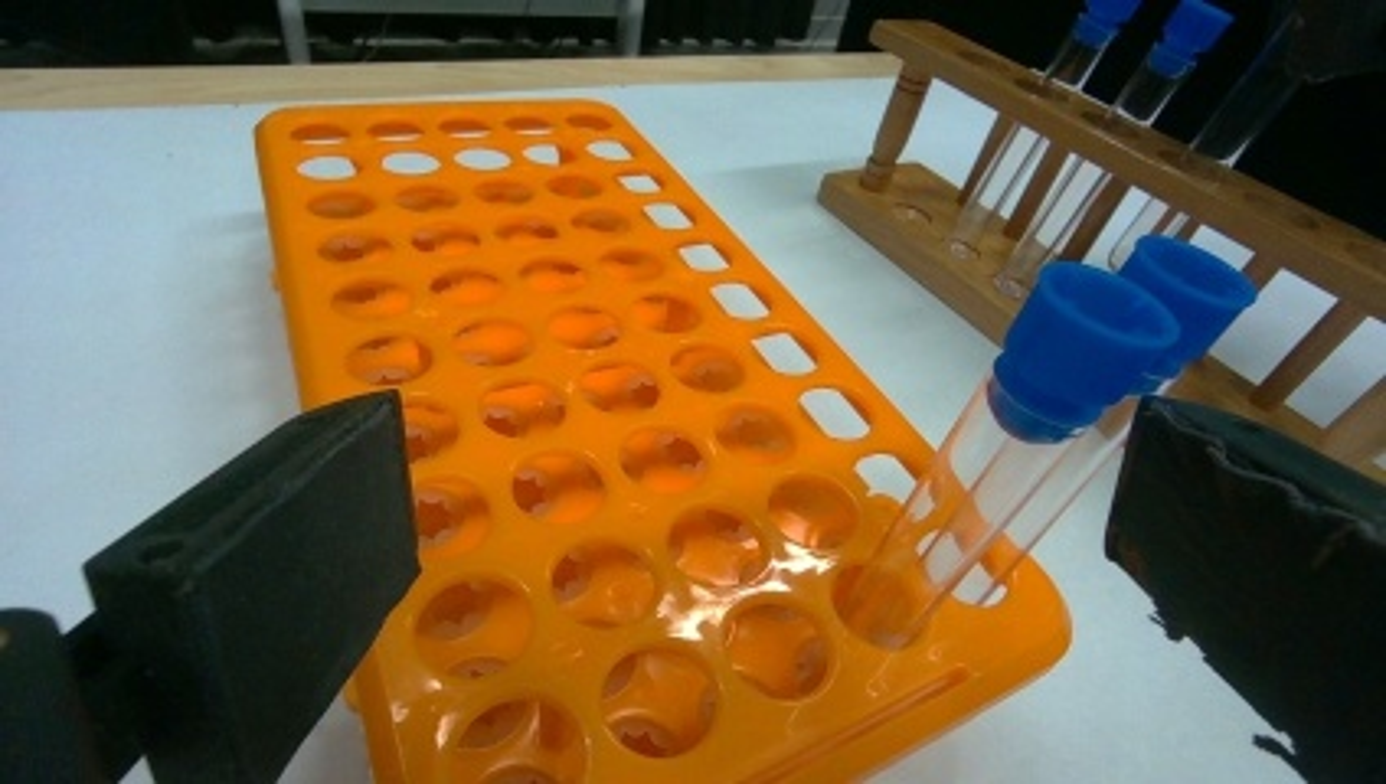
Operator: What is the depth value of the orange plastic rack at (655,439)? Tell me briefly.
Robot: The orange plastic rack at (655,439) is at a depth of 6.0 in.
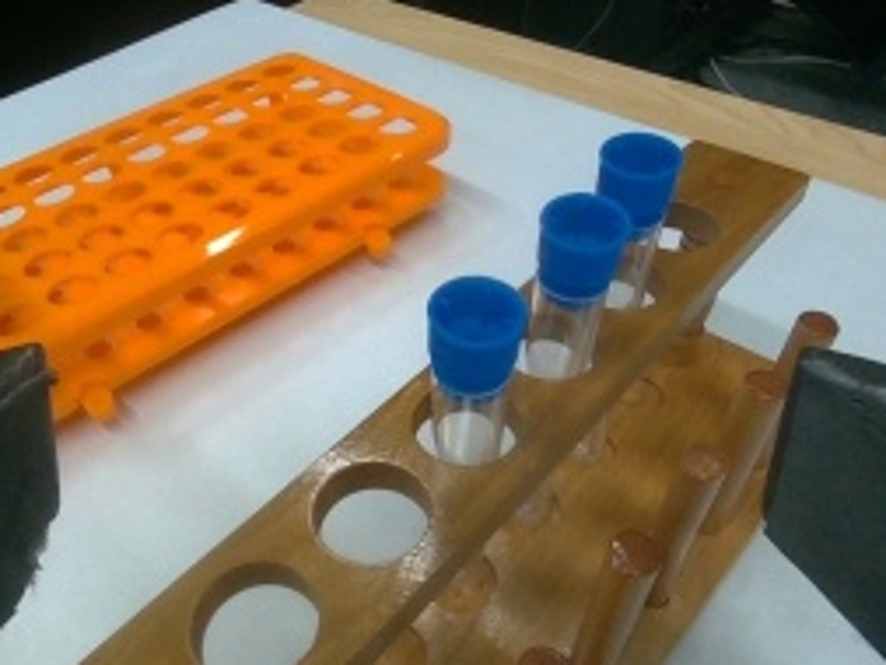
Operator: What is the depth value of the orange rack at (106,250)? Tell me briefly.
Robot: The orange rack at (106,250) is at a depth of 11.2 in.
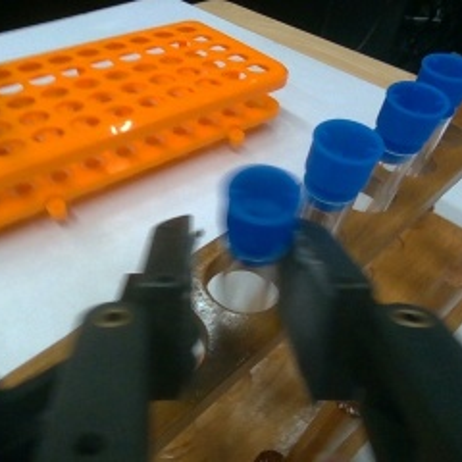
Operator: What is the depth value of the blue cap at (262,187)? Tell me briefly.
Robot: The blue cap at (262,187) is at a depth of 2.9 in.
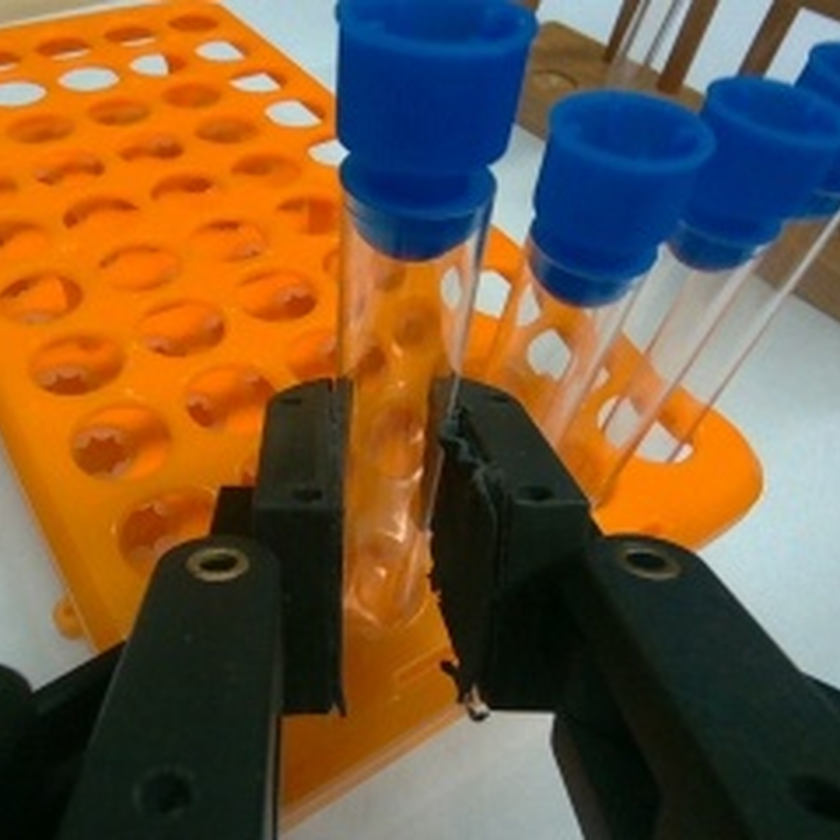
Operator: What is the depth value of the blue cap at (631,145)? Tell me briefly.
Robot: The blue cap at (631,145) is at a depth of 3.2 in.
